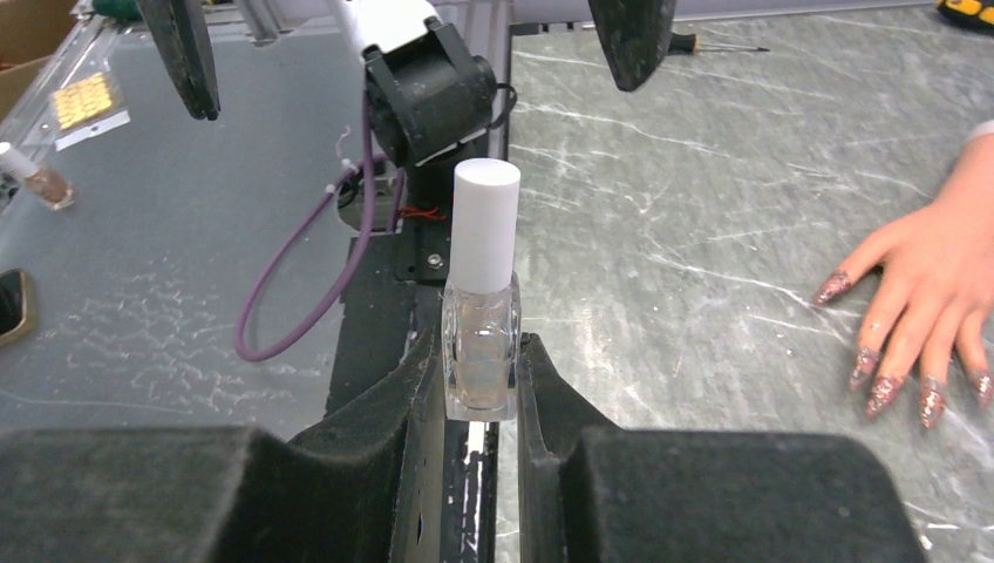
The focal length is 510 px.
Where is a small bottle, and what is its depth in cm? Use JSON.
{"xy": [481, 302], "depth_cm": 12.4}
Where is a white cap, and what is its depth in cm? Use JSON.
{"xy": [488, 176], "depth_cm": 11.2}
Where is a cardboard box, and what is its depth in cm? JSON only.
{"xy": [35, 34], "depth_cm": 109.7}
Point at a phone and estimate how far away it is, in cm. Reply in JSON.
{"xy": [19, 316], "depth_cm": 42.9}
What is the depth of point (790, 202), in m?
0.43
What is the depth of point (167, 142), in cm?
54.0
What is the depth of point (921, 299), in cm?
34.2
